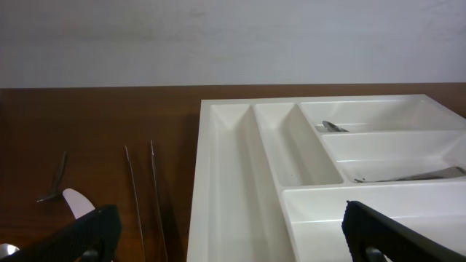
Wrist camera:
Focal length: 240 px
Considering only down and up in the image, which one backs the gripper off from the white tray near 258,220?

Up

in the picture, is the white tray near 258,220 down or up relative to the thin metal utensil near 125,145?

Down

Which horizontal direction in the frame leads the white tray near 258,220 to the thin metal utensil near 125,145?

Left

